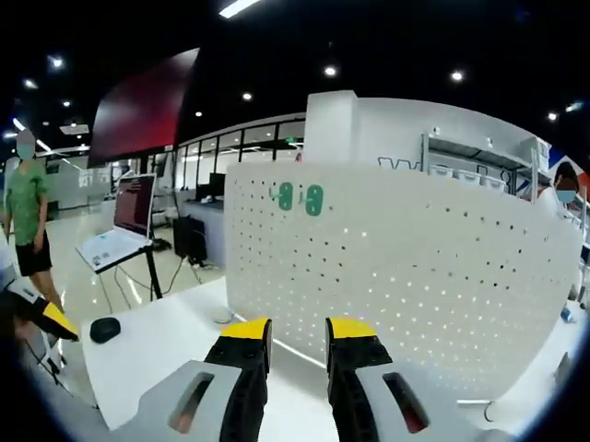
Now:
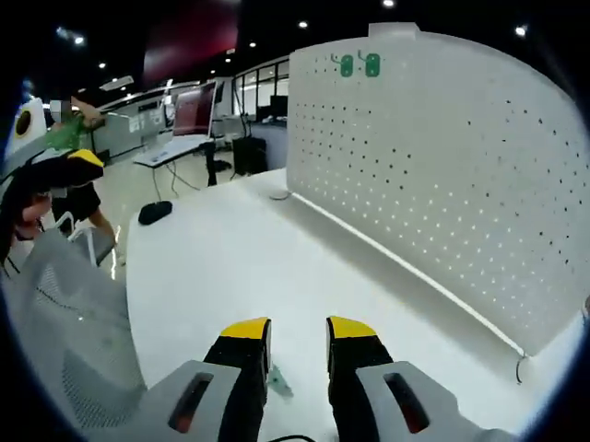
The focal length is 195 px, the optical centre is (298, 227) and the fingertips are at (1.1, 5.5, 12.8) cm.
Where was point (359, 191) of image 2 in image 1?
[304, 314]
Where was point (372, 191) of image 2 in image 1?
[317, 314]
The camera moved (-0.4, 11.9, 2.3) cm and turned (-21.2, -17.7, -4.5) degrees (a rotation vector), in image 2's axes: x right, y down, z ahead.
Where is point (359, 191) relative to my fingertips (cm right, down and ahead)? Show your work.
Same point in image 1: (304, 314)
Lens distortion: too large to triangulate
Estimated depth ~ 33.1 cm
Right of the camera ~ 11.0 cm
Down from the camera ~ -6.5 cm
From the fingertips = (right, down, depth) - fingertips = (11.0, -6.5, 33.1) - (1.1, 5.5, 12.8) = (9.9, -12.0, 20.3) cm
Between the fingers? no
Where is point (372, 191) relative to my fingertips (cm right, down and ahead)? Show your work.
Same point in image 1: (317, 314)
Lens distortion: too large to triangulate
Estimated depth ~ 31.0 cm
Right of the camera ~ 12.6 cm
Down from the camera ~ -6.2 cm
From the fingertips = (right, down, depth) - fingertips = (12.6, -6.2, 31.0) - (1.1, 5.5, 12.8) = (11.5, -11.7, 18.2) cm
Between the fingers? no
